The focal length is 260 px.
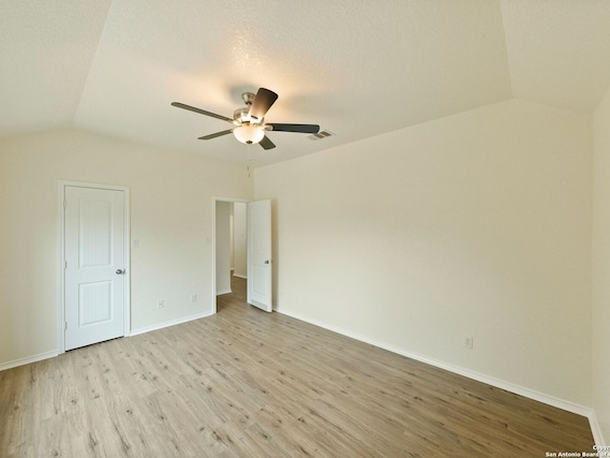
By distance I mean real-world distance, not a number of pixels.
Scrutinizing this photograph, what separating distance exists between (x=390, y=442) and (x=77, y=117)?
4.30m

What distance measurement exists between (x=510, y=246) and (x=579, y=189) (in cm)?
65

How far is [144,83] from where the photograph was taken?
6.83ft

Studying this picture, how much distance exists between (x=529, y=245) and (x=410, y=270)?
3.64 ft

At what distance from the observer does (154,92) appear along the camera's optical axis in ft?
7.35

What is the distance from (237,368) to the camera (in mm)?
2802

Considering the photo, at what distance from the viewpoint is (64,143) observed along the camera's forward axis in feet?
10.1

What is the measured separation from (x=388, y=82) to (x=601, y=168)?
166 cm

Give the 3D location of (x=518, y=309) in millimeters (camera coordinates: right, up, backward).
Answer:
(1966, -746, -2458)

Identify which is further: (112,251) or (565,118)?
(112,251)

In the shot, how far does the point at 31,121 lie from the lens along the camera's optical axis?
2.52 metres

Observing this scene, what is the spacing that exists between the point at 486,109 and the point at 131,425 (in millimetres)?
4195

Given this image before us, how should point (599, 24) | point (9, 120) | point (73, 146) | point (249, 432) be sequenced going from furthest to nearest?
point (73, 146)
point (9, 120)
point (249, 432)
point (599, 24)

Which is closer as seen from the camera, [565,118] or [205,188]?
[565,118]

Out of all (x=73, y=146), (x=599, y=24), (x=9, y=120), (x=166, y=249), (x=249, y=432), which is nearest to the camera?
(x=599, y=24)

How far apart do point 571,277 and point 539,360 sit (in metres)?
0.79

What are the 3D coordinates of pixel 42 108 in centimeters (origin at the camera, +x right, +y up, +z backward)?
(-250, 114, -232)

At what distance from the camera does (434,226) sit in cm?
295

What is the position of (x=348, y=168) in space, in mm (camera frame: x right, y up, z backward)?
(618, 860, -3702)

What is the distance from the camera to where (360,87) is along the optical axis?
7.23 ft

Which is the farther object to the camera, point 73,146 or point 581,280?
point 73,146

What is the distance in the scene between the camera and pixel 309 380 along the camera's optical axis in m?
2.62

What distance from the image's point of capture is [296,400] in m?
2.30
